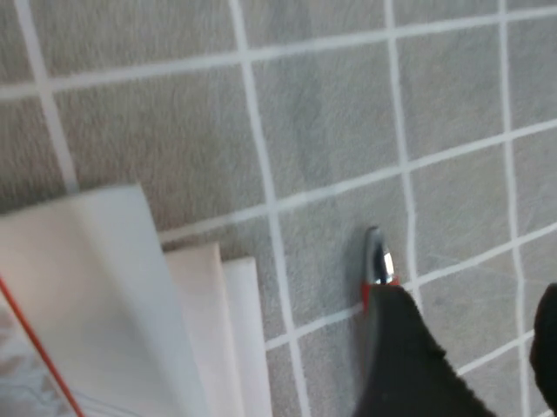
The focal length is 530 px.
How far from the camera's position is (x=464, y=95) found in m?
0.169

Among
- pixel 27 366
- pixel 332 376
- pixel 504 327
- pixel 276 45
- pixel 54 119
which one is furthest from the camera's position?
pixel 504 327

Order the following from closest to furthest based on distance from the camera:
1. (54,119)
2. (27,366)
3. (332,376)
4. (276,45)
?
(27,366)
(54,119)
(276,45)
(332,376)

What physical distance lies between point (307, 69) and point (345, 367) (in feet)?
0.290

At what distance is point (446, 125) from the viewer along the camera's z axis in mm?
167

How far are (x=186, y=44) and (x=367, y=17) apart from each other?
0.054 metres

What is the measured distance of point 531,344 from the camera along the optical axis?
0.652 ft

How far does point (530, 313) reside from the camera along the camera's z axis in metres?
0.196

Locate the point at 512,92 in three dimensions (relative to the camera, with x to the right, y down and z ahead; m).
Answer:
(0.080, -0.041, 0.178)

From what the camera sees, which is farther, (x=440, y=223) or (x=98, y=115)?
(x=440, y=223)

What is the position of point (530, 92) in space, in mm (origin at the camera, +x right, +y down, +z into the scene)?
(88, -42, 182)

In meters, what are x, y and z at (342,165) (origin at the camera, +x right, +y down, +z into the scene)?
(0.020, -0.014, 0.151)

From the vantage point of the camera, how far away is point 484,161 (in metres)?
0.176

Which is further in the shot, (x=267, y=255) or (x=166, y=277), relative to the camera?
(x=267, y=255)

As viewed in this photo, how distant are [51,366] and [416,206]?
0.113 metres

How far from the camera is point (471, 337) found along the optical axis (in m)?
0.184

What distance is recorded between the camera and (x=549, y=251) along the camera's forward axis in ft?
0.646

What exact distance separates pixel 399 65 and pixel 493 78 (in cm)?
3.9

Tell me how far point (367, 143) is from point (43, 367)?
10.3cm

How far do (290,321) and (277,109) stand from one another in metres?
0.059

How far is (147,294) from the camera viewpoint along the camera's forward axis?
0.109 meters

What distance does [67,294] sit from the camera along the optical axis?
0.098m

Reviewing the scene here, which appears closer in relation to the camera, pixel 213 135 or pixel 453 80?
pixel 213 135
